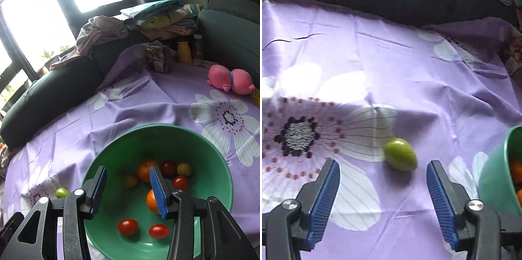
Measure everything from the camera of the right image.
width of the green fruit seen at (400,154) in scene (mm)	46
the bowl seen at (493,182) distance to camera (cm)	22.0
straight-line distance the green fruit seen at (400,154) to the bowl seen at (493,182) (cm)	12.1
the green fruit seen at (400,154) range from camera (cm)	23.4
